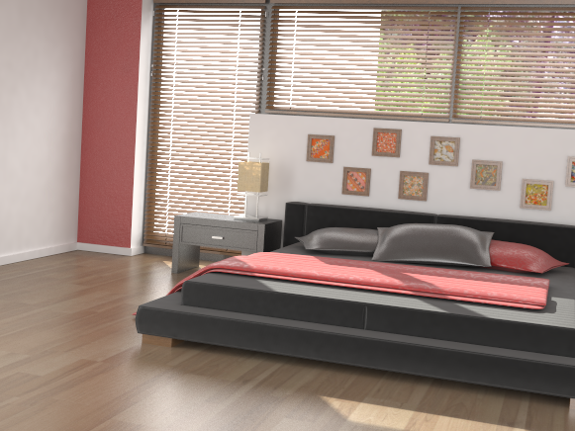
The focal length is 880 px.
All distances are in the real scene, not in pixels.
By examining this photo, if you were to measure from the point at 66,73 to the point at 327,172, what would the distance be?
223 centimetres

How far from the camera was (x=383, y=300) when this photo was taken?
4.18 meters

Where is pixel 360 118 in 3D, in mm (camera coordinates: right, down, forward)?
(550, -737, 6660)

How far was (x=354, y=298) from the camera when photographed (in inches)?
164

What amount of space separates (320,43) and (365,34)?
0.36 m

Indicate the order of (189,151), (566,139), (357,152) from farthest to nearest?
(189,151)
(357,152)
(566,139)

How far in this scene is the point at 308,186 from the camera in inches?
256

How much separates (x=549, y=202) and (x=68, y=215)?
12.1ft

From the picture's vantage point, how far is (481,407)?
11.9 ft

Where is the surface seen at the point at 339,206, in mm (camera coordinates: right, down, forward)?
(371, -67, 6282)

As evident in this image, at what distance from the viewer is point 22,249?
256 inches

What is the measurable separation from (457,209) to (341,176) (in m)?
0.86

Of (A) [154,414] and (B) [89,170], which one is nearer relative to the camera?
(A) [154,414]

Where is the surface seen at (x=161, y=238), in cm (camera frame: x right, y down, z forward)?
(-104, 19, 720)

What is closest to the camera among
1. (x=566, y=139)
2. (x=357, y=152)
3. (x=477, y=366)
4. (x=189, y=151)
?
(x=477, y=366)

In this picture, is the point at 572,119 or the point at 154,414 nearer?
the point at 154,414

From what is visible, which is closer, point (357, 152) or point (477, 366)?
point (477, 366)

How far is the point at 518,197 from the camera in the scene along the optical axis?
6.06 m

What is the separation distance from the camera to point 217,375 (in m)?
3.82

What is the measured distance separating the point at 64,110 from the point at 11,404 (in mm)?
4036

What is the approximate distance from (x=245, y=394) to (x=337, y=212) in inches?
112

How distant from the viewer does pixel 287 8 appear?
22.1 ft

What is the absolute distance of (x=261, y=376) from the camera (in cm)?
385
